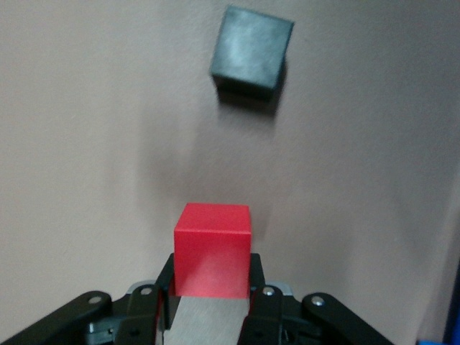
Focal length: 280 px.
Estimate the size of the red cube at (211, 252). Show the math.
Physical size ≈ 4.8 cm
Endpoints: (210, 296), (213, 204)
Apparent size = √((213 - 210)² + (296 - 204)²) = 92 px
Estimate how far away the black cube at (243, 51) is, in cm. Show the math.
Physical size ≈ 3.6 cm
Endpoints: (216, 45), (283, 61)
Apparent size = √((283 - 216)² + (61 - 45)²) = 69 px
Depth = focal length × physical size / apparent size = 280 × 3.6 / 69 = 14.6 cm
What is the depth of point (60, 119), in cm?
19.2
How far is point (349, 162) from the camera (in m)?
0.182
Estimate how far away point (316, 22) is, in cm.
17.6
